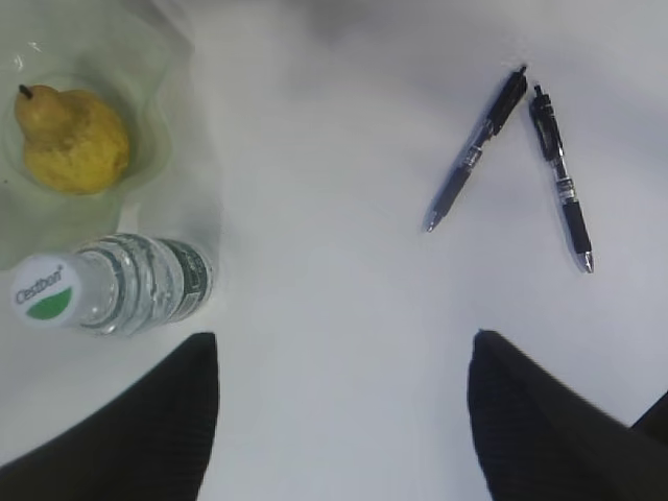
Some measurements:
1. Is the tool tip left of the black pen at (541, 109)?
yes
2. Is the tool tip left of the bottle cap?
no
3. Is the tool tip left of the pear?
no
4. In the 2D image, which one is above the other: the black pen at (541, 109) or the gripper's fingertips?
the black pen at (541, 109)
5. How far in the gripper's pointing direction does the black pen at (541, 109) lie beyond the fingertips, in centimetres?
29.8
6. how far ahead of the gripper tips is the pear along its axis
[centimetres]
23.9
